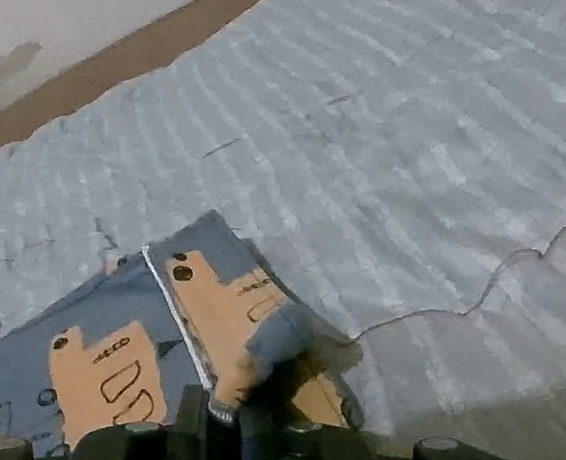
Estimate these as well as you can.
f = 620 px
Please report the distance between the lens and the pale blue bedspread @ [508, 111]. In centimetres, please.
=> roughly 23.6 centimetres
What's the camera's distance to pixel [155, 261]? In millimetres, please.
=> roughly 224 millimetres
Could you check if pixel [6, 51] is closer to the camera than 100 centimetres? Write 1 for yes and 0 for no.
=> 0
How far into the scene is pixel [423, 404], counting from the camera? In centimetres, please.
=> roughly 14.4 centimetres
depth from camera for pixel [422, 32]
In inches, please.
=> roughly 13.8 inches
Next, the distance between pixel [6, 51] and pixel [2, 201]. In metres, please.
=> roughly 0.987 metres
